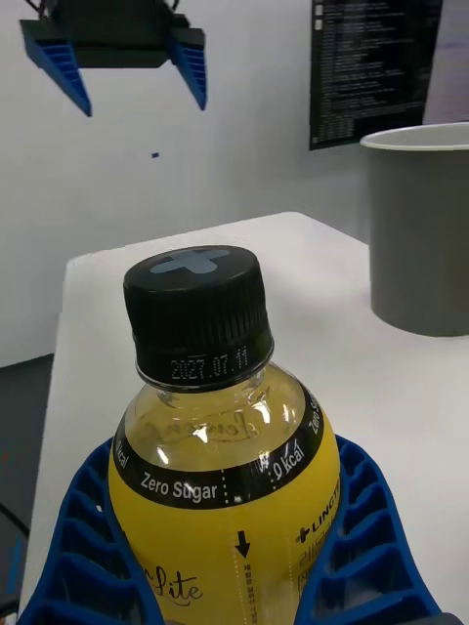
Prompt: Now determine: the point at (451,263) or the point at (355,197), which is farther from the camera?
Response: The point at (355,197).

Prompt: Now determine: the point at (349,249) or the point at (118,103), which is farther from the camera?
Response: The point at (118,103).

Prompt: Now determine: the point at (217,234) or the point at (345,63), which is farther from the camera?
Response: The point at (345,63).

